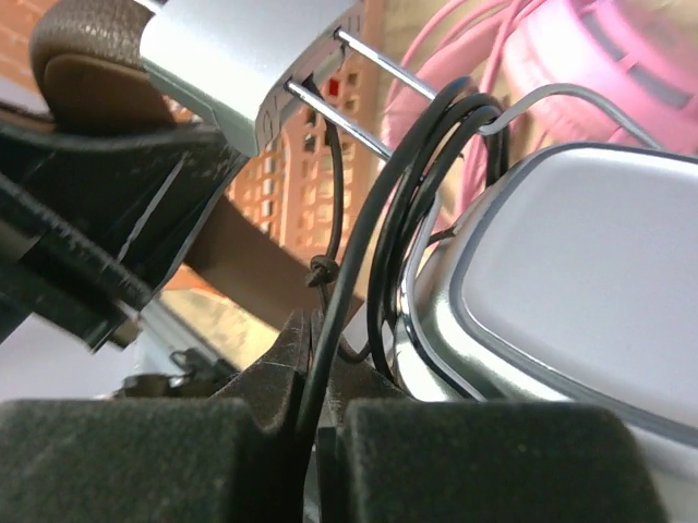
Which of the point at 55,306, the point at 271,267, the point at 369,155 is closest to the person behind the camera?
the point at 55,306

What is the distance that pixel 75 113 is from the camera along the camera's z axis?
140mm

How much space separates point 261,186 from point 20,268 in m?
0.323

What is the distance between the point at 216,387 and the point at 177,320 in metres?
0.159

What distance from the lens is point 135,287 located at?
16.6 centimetres

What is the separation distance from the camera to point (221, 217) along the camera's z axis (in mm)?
201

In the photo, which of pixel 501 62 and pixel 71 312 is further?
pixel 501 62

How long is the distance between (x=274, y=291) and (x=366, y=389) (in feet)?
0.420

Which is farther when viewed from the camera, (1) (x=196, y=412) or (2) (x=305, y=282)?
(2) (x=305, y=282)

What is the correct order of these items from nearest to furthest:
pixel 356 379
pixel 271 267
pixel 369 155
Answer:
1. pixel 356 379
2. pixel 271 267
3. pixel 369 155

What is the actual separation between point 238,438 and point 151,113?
0.149 metres

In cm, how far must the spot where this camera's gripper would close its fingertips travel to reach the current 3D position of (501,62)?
18.2

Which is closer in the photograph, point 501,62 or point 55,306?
point 55,306

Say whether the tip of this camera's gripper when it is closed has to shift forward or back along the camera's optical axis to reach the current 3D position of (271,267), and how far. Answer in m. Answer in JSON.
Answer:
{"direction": "forward", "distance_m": 0.061}

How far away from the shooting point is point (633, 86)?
202 mm

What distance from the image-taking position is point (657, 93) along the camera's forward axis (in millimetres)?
204

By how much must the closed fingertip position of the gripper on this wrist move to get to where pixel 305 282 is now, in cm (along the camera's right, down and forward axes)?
(-0.7, -0.8, 6.1)

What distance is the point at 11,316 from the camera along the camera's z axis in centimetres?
14.4

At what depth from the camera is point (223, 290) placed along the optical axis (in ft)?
0.669

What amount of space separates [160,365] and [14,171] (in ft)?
2.187

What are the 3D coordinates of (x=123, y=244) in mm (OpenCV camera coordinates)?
(-83, -6, 169)

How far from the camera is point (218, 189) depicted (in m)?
0.194

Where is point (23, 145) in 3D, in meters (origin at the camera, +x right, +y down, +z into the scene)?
(-0.094, -0.033, 0.129)

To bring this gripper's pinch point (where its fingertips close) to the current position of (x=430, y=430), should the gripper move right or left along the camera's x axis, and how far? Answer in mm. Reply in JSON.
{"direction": "right", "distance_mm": 18}

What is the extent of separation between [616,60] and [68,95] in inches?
8.22

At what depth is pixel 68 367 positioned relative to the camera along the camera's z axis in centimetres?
73.7

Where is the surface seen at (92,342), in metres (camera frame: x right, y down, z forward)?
(-0.087, 0.027, 0.152)
